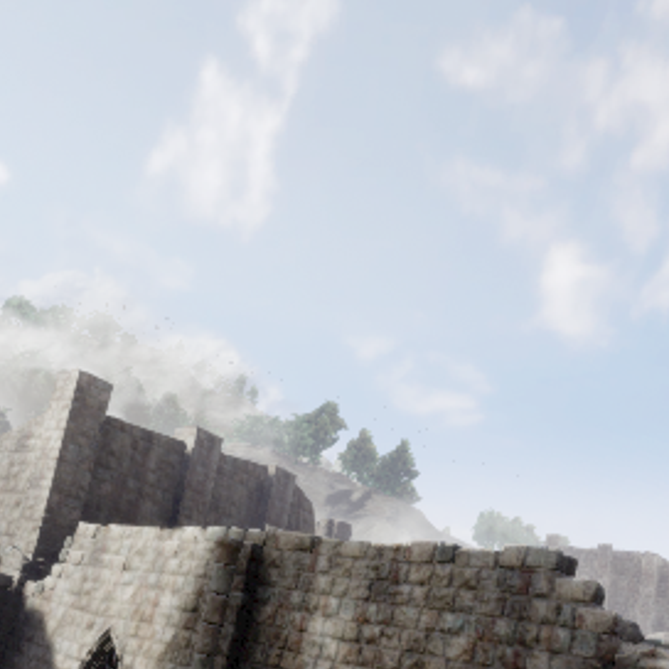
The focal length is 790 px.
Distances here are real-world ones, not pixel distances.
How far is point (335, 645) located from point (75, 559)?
10183 millimetres

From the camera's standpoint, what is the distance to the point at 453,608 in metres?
13.3

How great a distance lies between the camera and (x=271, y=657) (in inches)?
612

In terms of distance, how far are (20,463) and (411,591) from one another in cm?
1732

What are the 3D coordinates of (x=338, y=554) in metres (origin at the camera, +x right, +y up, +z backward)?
(0.08, -4.62, -15.63)

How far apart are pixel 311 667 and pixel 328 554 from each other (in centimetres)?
233

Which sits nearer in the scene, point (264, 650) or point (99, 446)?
point (264, 650)

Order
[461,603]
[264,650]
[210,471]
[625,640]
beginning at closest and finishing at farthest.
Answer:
[625,640] < [461,603] < [264,650] < [210,471]

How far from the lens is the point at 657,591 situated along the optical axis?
69.7 metres

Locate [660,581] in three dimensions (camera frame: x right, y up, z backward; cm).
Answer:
(3094, -2363, -7006)

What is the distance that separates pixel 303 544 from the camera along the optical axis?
53.1 ft

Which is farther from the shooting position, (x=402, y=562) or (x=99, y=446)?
(x=99, y=446)

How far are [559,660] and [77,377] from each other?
18.7 meters

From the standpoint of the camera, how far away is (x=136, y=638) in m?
18.6

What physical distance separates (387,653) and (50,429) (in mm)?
15817

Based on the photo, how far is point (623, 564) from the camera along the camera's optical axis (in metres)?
71.3

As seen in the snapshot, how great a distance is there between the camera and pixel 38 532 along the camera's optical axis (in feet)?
78.2

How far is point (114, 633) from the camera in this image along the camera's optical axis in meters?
19.1

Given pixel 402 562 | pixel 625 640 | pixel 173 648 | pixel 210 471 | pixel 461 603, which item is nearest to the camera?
pixel 625 640

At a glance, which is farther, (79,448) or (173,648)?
(79,448)

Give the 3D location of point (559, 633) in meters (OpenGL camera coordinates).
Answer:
(3.66, -4.88, -11.89)

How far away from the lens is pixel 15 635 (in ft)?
72.7

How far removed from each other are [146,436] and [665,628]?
197ft
